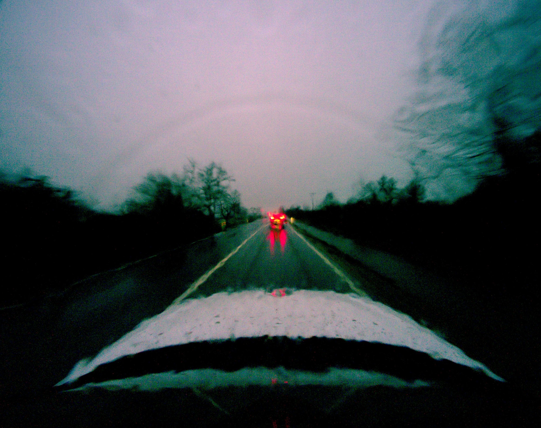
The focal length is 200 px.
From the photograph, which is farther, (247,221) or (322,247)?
(247,221)

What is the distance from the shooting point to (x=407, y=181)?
13.9 m

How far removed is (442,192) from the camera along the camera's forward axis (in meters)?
14.2

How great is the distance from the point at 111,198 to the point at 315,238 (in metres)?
12.7

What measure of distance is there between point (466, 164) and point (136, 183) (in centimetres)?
2237

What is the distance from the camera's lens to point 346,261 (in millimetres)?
6782

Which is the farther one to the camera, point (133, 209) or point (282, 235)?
point (282, 235)

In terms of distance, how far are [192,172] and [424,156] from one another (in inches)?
984

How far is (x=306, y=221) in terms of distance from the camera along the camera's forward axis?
4105 cm

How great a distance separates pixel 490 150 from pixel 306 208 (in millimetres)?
33794

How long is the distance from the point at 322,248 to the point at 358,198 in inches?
351

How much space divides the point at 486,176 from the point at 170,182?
2176cm

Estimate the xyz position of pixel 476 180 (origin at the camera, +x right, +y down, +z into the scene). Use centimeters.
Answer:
(1146, -179, 1147)

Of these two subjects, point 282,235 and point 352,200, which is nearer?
point 352,200

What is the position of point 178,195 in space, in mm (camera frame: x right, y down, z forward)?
(-8703, -1578, 18394)

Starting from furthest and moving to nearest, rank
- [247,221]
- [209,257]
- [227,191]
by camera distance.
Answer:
1. [247,221]
2. [227,191]
3. [209,257]

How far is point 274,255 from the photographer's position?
7620mm

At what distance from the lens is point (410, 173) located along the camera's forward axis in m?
12.6

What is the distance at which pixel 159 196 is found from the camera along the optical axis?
18.1 m

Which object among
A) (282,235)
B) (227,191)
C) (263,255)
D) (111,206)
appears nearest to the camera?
(263,255)

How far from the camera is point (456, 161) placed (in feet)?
42.4

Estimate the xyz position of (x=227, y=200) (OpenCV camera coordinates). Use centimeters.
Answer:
(-705, -178, 3035)

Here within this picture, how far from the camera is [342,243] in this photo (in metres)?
11.1
